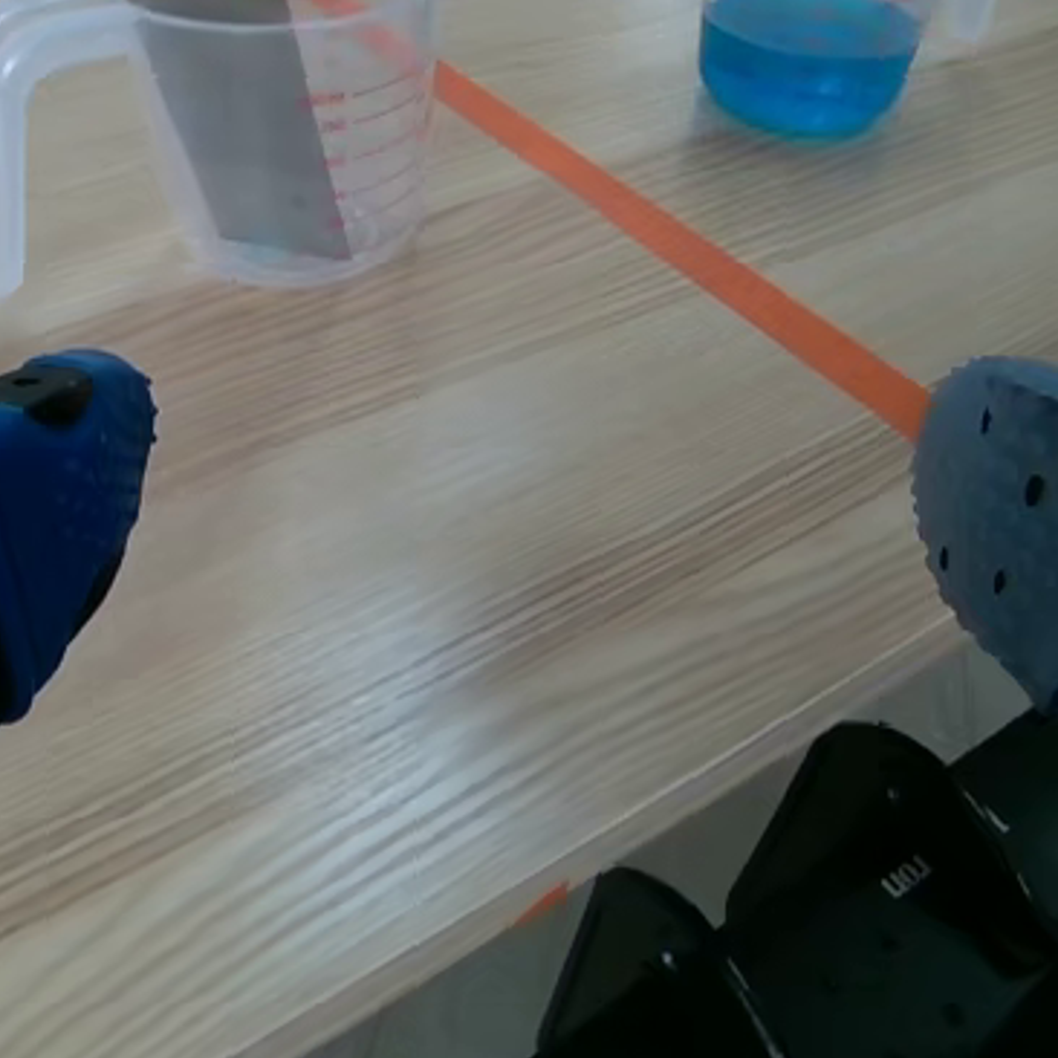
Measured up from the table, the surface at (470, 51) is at 0 mm.
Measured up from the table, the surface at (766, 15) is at 45 mm.
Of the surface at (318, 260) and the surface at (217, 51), the surface at (318, 260) is lower.
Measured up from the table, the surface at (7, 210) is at 34 mm.
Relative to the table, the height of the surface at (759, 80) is 22 mm.
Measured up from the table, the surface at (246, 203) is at 35 mm.
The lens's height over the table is 192 mm.
